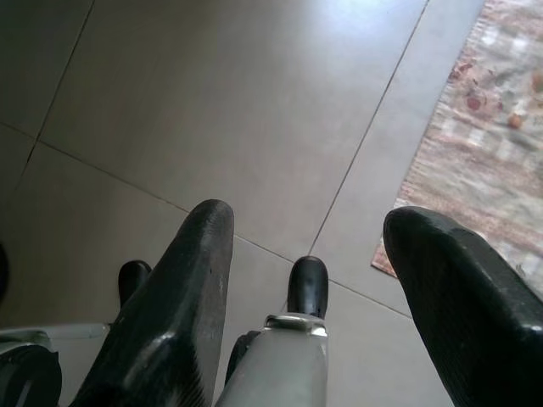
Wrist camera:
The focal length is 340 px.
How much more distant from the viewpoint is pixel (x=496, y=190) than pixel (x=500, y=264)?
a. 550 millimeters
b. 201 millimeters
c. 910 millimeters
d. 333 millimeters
a.
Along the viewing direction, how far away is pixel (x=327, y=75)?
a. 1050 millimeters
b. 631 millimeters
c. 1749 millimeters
b.
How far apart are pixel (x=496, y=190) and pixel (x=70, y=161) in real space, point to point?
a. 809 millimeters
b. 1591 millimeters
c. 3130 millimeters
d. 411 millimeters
a.
